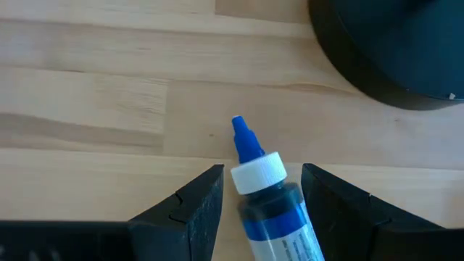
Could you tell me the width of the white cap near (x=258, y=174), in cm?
about 1.4 cm
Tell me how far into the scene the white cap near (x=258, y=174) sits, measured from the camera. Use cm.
about 11.6 cm
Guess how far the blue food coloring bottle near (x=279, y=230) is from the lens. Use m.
about 0.110 m
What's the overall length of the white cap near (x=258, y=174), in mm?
about 27 mm
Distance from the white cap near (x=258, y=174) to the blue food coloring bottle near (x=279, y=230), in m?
about 0.028 m
